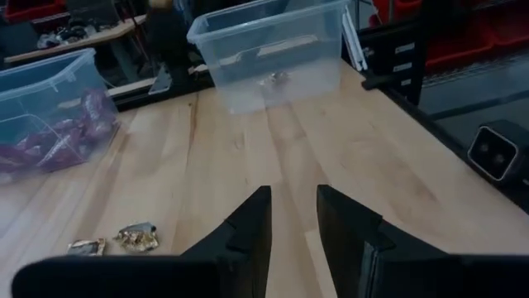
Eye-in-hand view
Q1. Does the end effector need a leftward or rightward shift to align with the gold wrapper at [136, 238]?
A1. left

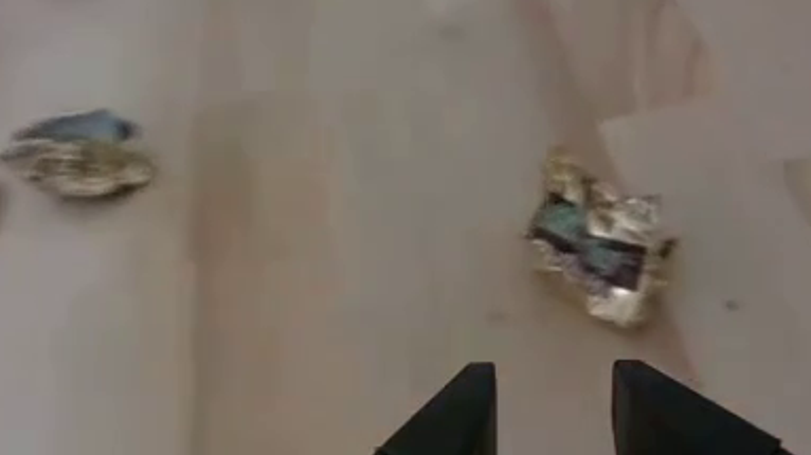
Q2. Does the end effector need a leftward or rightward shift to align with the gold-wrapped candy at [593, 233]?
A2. right

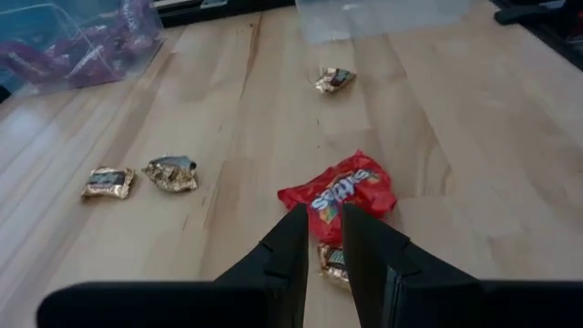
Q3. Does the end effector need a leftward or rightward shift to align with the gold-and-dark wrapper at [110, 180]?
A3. left

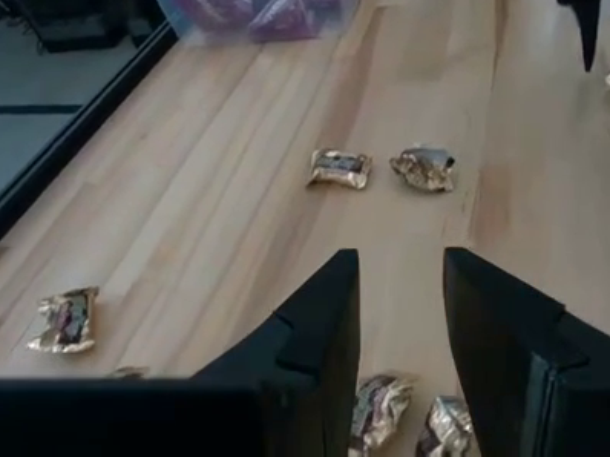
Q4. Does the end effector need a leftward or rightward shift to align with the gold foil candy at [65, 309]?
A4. left

